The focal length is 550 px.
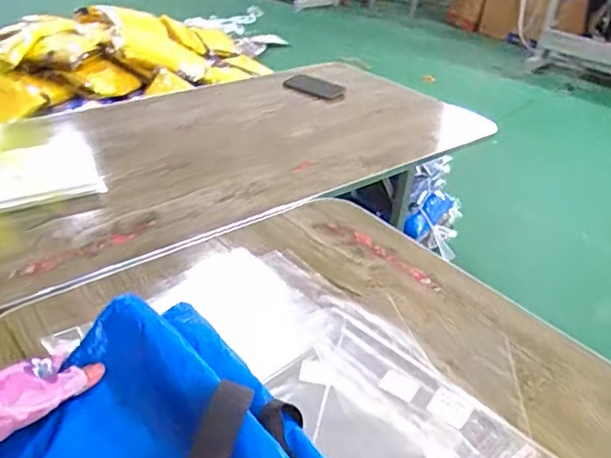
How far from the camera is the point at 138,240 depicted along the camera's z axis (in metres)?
0.825

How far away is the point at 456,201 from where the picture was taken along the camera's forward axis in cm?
166.3

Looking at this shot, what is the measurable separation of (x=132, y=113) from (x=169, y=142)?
180 mm

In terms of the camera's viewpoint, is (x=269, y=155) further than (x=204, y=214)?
Yes

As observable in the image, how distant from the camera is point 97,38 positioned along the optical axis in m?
2.349

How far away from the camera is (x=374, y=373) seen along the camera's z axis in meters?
0.634

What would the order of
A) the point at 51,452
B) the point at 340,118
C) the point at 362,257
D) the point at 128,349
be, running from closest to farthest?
1. the point at 51,452
2. the point at 128,349
3. the point at 362,257
4. the point at 340,118

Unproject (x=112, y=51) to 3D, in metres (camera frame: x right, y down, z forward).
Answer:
(-0.807, -0.746, 2.296)

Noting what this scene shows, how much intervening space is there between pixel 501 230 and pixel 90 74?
175.3 cm

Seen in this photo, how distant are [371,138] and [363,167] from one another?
150 mm

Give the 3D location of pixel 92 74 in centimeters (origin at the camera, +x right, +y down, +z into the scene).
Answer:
(-89.9, -65.5, 231.5)

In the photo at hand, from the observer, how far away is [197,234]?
855mm

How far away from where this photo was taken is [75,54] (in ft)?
7.451

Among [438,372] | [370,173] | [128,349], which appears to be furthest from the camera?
[370,173]

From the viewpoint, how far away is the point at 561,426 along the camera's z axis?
1.956 ft

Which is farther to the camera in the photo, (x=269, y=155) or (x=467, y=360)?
(x=269, y=155)

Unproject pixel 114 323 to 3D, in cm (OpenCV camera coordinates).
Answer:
(-17.6, 8.7, 50.7)

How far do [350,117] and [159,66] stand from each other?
134.8cm

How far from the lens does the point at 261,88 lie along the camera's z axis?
143.2cm

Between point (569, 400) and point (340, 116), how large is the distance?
876 mm

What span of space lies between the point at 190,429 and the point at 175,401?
0.031 m

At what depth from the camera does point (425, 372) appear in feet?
2.081
